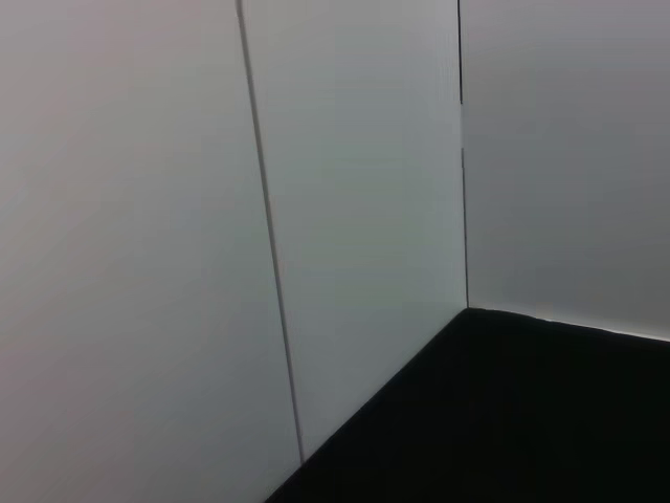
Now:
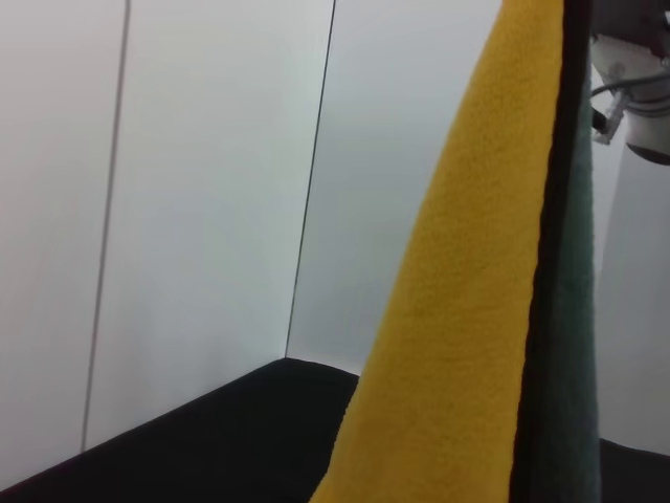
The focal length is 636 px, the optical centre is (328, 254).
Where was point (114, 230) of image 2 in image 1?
[285, 282]
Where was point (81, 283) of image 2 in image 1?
[268, 340]
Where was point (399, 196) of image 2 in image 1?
[564, 136]
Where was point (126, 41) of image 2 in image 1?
[254, 115]
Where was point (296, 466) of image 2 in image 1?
[496, 456]
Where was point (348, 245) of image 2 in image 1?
[514, 195]
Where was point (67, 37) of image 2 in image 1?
[203, 145]
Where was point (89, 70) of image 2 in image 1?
[229, 162]
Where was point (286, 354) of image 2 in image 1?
[468, 305]
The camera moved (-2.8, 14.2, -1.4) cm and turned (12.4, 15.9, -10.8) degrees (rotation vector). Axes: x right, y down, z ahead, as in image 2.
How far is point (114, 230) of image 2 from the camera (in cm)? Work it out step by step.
In image 1: (285, 282)
Lens distortion: small
Corrected for the turn = (285, 282) rotated by (-12.4, -15.9, 10.8) degrees = (76, 402)
Disparity in y = 402 - 230 = 172 px
Pixels from centre = 402 - 254 = 148 px
Depth = (focal length * move down - pixels from centre * move ahead) / disparity = (636 * 14.2 - 148 * (-1.4)) / 172 = (9031.2 - (-207.2)) / 172 = 9238.4 / 172 = 53.7 cm
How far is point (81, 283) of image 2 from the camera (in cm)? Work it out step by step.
In image 1: (268, 340)
Lens distortion: small
Corrected for the turn = (268, 340) rotated by (-12.4, -15.9, 10.8) degrees = (40, 466)
Disparity in y = 466 - 283 = 183 px
Pixels from centre = 466 - 254 = 212 px
Depth = (focal length * move down - pixels from centre * move ahead) / disparity = (636 * 14.2 - 212 * (-1.4)) / 183 = (9031.2 - (-296.8)) / 183 = 9328 / 183 = 51.0 cm
